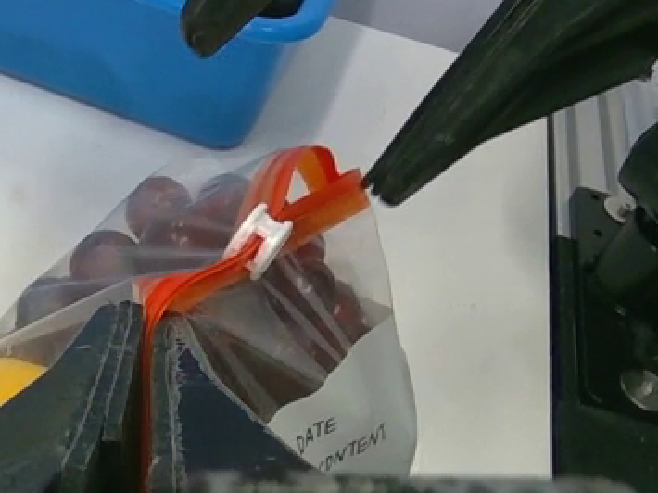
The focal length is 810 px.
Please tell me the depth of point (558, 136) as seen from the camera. 0.698 m
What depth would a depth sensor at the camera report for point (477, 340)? 0.523 m
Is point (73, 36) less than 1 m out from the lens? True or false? True
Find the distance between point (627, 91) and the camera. 0.772 m
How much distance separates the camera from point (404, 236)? 0.569 m
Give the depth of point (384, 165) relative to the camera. 0.160 m
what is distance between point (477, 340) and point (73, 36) 0.326 m
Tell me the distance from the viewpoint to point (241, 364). 0.164 m
